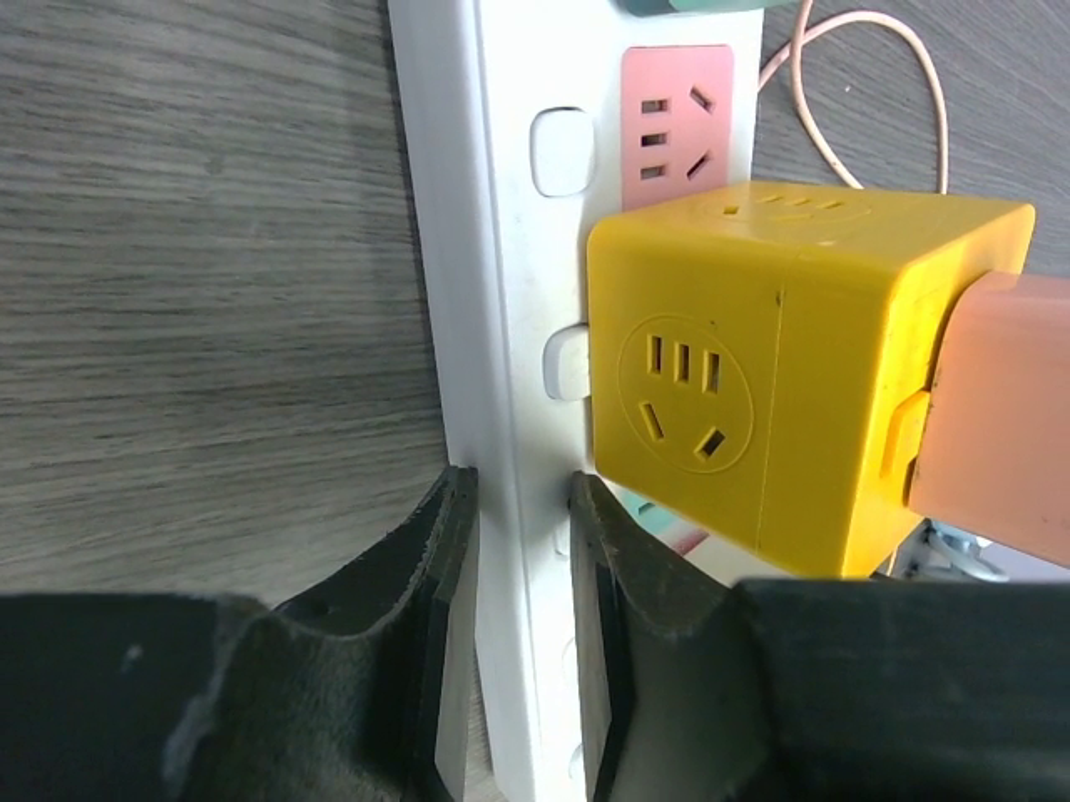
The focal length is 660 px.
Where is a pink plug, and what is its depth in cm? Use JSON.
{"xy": [1003, 418], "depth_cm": 10.1}
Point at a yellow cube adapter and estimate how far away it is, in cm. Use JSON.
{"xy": [753, 401], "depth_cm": 11.0}
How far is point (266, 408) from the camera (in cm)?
13.0
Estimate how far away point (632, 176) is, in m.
0.132
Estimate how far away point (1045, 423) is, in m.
0.097
